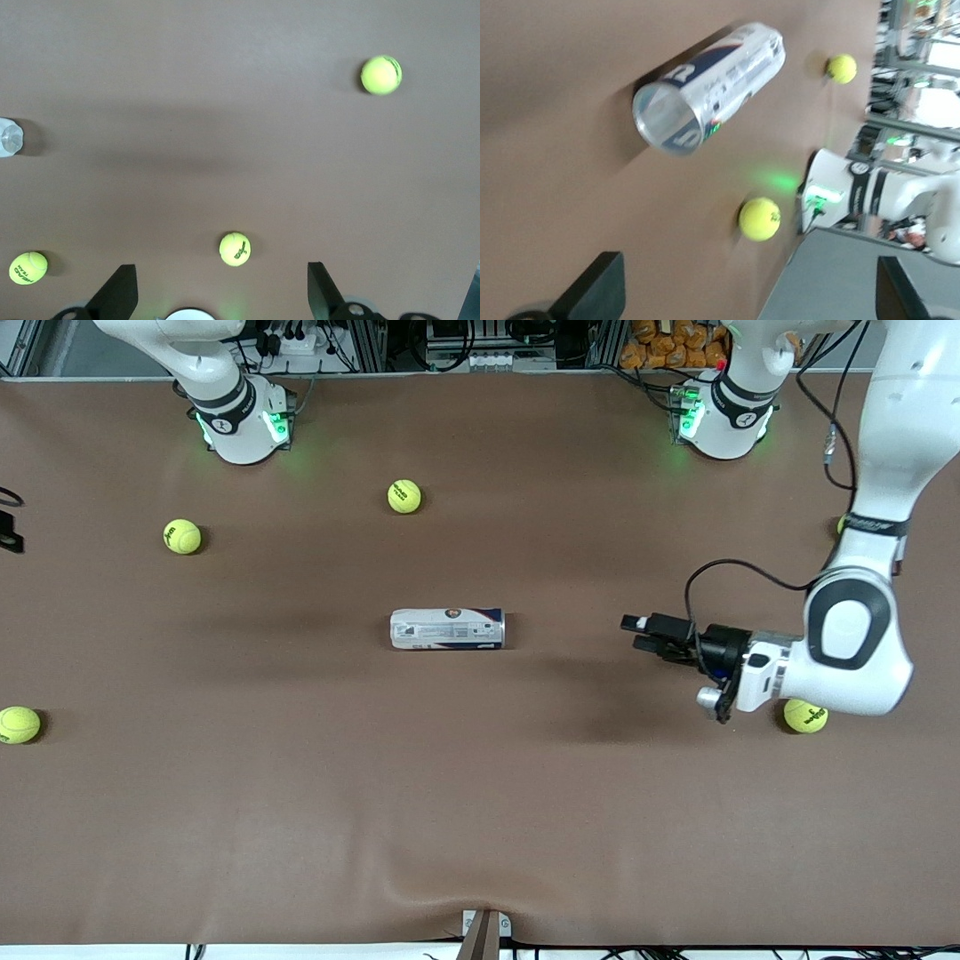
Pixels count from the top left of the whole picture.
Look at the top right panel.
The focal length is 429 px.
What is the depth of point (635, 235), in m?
0.445
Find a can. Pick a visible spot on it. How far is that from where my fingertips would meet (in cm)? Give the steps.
Where the fingertips would meet: at (751, 280), depth ≈ 16.4 cm
Can: at (711, 86), depth ≈ 39.1 cm
Forward = object depth - fingertip depth = 39.1 - 16.4 = 22.7 cm
Right of the fingertips ≈ -5.1 cm
Down from the fingertips ≈ -9.1 cm
Distance = √(forward² + right² + down²) = √(22.7² + (-5.1)² + (-9.1)²) = 25.0 cm
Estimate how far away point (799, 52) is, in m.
0.807
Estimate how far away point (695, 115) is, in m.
0.365
